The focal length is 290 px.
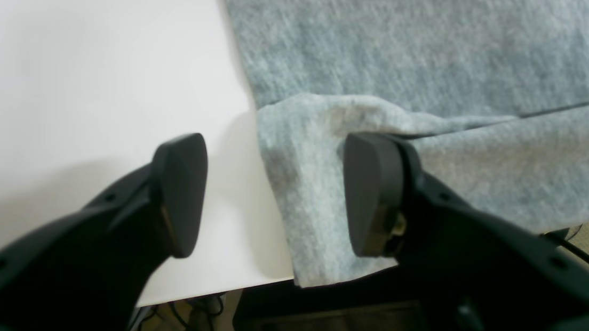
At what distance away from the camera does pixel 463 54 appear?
0.14 m

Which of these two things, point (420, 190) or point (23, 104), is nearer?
point (420, 190)

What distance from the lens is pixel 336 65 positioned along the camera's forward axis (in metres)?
0.14

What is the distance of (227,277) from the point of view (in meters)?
0.18

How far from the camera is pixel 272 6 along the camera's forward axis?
134 mm

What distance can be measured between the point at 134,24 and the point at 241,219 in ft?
0.39

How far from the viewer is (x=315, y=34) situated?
0.14m

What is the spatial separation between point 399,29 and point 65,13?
0.17 metres

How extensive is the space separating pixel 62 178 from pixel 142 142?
6.9 cm

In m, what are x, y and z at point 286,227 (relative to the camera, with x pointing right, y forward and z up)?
(-0.005, 0.151, -0.033)

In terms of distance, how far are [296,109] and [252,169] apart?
41 millimetres

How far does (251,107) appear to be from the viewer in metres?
0.15

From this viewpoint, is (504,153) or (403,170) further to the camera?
(504,153)

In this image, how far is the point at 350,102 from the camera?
5.51 inches

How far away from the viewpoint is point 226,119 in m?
0.15

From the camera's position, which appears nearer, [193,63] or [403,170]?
[403,170]

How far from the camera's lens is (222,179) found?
161 millimetres

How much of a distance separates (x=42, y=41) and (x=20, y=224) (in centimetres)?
13.1

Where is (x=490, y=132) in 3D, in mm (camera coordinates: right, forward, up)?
(92, 140, 16)

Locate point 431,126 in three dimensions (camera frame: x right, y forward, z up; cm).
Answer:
(6.6, 14.3, 1.9)

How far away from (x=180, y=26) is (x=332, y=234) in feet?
0.43
